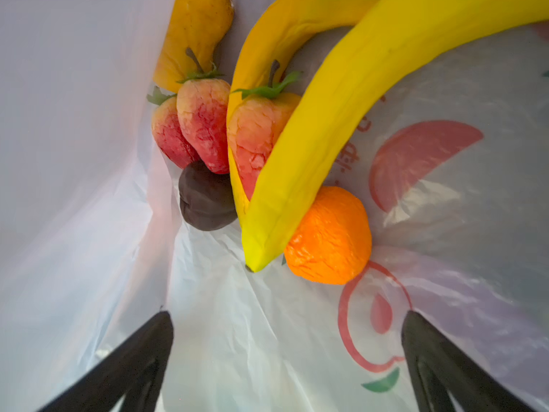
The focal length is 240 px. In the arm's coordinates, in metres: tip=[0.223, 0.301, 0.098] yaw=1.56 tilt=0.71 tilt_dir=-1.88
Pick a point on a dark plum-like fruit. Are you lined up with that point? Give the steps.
Dark plum-like fruit: pixel (206, 199)
Spot straight below the gripper: (346, 266)
Offset right in the image ≈ -0.118 m
Offset up in the image ≈ 0.015 m
Image right, in the arm's axes = (cos(yaw), sin(yaw)) = (cos(1.56), sin(1.56)) = (0.011, 1.000)
Image up, in the arm's axes = (-sin(yaw), cos(yaw)) = (-1.000, 0.011)
Move = offset right × image right + offset up × image up = -0.118 × (0.011, 1.000) + 0.015 × (-1.000, 0.011) = (-0.016, -0.118) m
Target = tip + move = (0.223, 0.301) + (-0.016, -0.118) = (0.207, 0.183) m
Length of the move = √((-0.016)² + (-0.118)²) = 0.119 m
Lined up (within 0.02 m)? 0.119 ≥ 0.02, so no
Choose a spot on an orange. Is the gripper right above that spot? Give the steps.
Orange: pixel (329, 237)
Spot straight below the gripper: (346, 266)
Offset right in the image ≈ -0.010 m
Offset up in the image ≈ 0.015 m
Image right, in the arm's axes = (cos(yaw), sin(yaw)) = (cos(1.56), sin(1.56)) = (0.011, 1.000)
Image up, in the arm's axes = (-sin(yaw), cos(yaw)) = (-1.000, 0.011)
Move = offset right × image right + offset up × image up = -0.010 × (0.011, 1.000) + 0.015 × (-1.000, 0.011) = (-0.015, -0.010) m
Target = tip + move = (0.223, 0.301) + (-0.015, -0.010) = (0.208, 0.291) m
Length of the move = √((-0.015)² + (-0.010)²) = 0.018 m
Lined up (within 0.02 m)? 0.018 < 0.02, so yes
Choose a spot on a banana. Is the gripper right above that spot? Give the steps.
Banana: pixel (348, 109)
Spot straight below the gripper: (346, 266)
Offset right in the image ≈ -0.002 m
Offset up in the image ≈ 0.077 m
Image right, in the arm's axes = (cos(yaw), sin(yaw)) = (cos(1.56), sin(1.56)) = (0.011, 1.000)
Image up, in the arm's axes = (-sin(yaw), cos(yaw)) = (-1.000, 0.011)
Move = offset right × image right + offset up × image up = -0.002 × (0.011, 1.000) + 0.077 × (-1.000, 0.011) = (-0.077, -0.001) m
Target = tip + move = (0.223, 0.301) + (-0.077, -0.001) = (0.146, 0.300) m
Length of the move = √((-0.077)² + (-0.001)²) = 0.077 m
Lined up (within 0.02 m)? 0.077 ≥ 0.02, so no
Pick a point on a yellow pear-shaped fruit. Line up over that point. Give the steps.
Yellow pear-shaped fruit: pixel (194, 27)
Spot straight below the gripper: (346, 266)
Offset right in the image ≈ -0.128 m
Offset up in the image ≈ 0.133 m
Image right, in the arm's axes = (cos(yaw), sin(yaw)) = (cos(1.56), sin(1.56)) = (0.011, 1.000)
Image up, in the arm's axes = (-sin(yaw), cos(yaw)) = (-1.000, 0.011)
Move = offset right × image right + offset up × image up = -0.128 × (0.011, 1.000) + 0.133 × (-1.000, 0.011) = (-0.134, -0.127) m
Target = tip + move = (0.223, 0.301) + (-0.134, -0.127) = (0.089, 0.174) m
Length of the move = √((-0.134)² + (-0.127)²) = 0.185 m
Lined up to begin with (within 0.02 m)? 0.185 ≥ 0.02, so no
